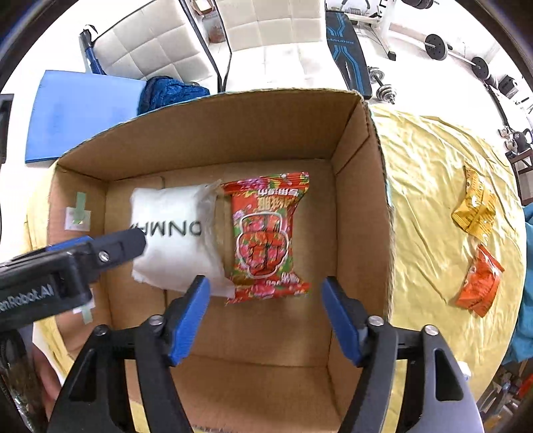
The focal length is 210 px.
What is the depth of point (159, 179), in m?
0.228
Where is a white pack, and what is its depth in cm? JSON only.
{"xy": [176, 218], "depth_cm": 16.8}
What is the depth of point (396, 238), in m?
0.193
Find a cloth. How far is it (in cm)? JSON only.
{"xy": [162, 91], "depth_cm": 52.7}
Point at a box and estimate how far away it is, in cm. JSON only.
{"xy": [265, 366], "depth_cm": 19.9}
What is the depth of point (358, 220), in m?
0.141
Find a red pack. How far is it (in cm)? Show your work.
Position in the image: (263, 203)
Endpoints: (265, 176), (271, 297)
Apparent span = sqrt((271 - 265)**2 + (297 - 176)**2) = 121 px
True span ~ 11.2 cm
Distance = focal length * true span / apparent span = 210 * 11.2 / 121 = 19.4 cm
